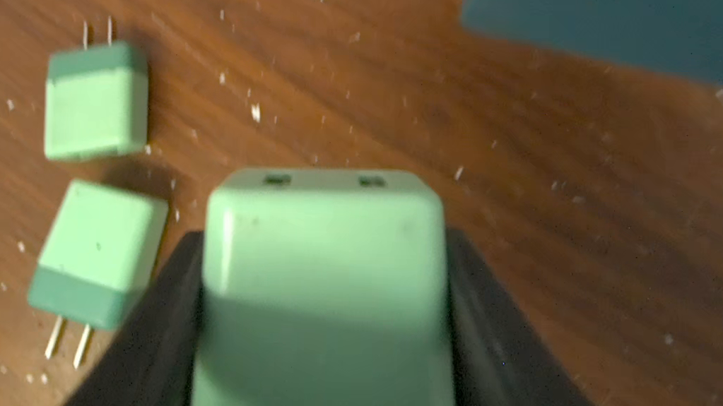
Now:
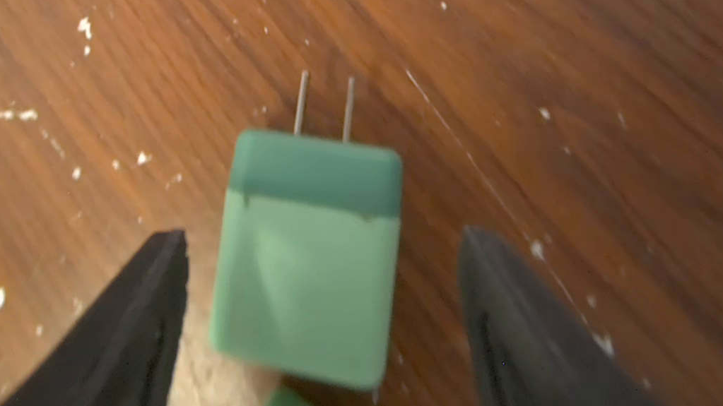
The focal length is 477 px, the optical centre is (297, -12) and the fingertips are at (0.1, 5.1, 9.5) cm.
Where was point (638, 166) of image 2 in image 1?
[266, 24]
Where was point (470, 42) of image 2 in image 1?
out of view
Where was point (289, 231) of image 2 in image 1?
[77, 91]
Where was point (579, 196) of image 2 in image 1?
[240, 46]
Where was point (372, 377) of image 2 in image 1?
[124, 139]
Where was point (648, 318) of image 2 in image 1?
[274, 90]
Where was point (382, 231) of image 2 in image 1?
[122, 75]
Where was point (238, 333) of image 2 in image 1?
[55, 142]
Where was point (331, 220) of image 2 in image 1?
[97, 79]
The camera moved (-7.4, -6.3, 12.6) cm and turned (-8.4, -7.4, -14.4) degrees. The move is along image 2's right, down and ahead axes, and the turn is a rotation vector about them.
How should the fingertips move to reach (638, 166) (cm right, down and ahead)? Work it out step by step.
In image 1: (266, 24)
Lens distortion: small
With the camera's turn undone = (266, 24) rotated by (8.4, 7.4, 14.4) degrees = (328, -47)
Shift in x = 328 - 638 = -310 px
Pixels from centre = 328 - 297 = 31 px
Depth = (focal length * move right - pixels from centre * move ahead) / shift = (477 * (-7.4) - 31 * 12.6) / (-310) = (-3529.8 - 390.6) / (-310) = -3920.4 / (-310) = 12.6 cm
Right of the camera: about 9.0 cm
Down from the camera: about 4.4 cm
From the fingertips = (right, down, depth) - fingertips = (9.0, 4.4, 12.6) - (0.1, 5.1, 9.5) = (8.9, -0.7, 3.1) cm
Is that point where the fingertips would close? no
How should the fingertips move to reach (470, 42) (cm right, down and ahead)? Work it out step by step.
In image 1: out of view, so can't triangulate
Estimated depth: about 14.1 cm
Right of the camera = (x - centre x) * depth / focal length = (470 - 297) * 14.1 / 477 = 5.1 cm
Down from the camera = (y - centre y) * depth / focal length = (42 - (-12)) * 14.1 / 477 = 1.6 cm
From the fingertips = (right, down, depth) - fingertips = (5.1, 1.6, 14.1) - (0.1, 5.1, 9.5) = (5.0, -3.5, 4.6) cm
Is that point where the fingertips would close? no
